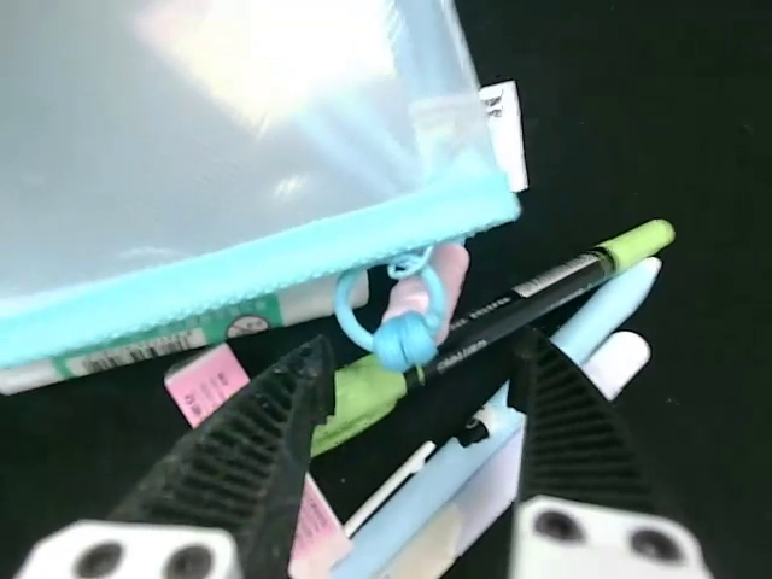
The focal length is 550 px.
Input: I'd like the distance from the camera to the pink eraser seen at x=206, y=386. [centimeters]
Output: 12.3
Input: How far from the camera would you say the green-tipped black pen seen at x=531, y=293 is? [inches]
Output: 6.0
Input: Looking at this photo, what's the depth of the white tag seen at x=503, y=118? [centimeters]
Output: 16.3
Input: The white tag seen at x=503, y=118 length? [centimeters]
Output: 3.2
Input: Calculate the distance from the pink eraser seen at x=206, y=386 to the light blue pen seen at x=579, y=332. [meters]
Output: 0.106
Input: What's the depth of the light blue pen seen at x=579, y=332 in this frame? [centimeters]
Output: 16.2
